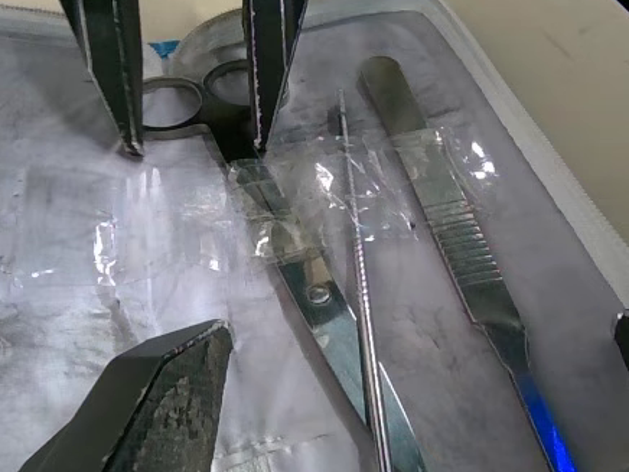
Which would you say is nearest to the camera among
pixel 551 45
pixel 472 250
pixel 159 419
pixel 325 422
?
pixel 159 419

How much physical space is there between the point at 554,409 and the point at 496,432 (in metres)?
0.011

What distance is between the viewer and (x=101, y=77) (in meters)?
0.132

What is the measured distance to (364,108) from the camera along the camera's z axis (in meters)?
0.147

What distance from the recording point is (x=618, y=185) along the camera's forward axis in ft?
0.425

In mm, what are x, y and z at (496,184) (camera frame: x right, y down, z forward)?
(41, -12, 125)

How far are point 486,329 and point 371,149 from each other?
5.5 centimetres

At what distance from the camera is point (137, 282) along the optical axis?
11.6 cm

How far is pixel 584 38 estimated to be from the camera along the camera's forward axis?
177 mm

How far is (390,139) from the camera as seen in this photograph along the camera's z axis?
0.139 metres

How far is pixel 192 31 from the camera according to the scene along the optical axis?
7.15 inches

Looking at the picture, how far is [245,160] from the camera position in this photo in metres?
0.134

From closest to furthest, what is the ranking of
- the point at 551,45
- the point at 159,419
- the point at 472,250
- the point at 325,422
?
the point at 159,419, the point at 325,422, the point at 472,250, the point at 551,45

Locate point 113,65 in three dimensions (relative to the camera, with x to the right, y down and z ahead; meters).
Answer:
(-0.044, -0.037, 0.132)

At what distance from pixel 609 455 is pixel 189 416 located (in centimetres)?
6.4

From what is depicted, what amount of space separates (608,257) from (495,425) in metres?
0.043

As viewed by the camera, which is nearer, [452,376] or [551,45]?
[452,376]

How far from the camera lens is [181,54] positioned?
0.569 feet

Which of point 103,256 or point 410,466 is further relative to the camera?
point 103,256

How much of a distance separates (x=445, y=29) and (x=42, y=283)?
0.420ft

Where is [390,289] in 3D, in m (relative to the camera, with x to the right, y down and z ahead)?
(0.015, 0.010, 0.110)

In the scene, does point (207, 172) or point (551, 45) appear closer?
point (207, 172)

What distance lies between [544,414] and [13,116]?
139 mm
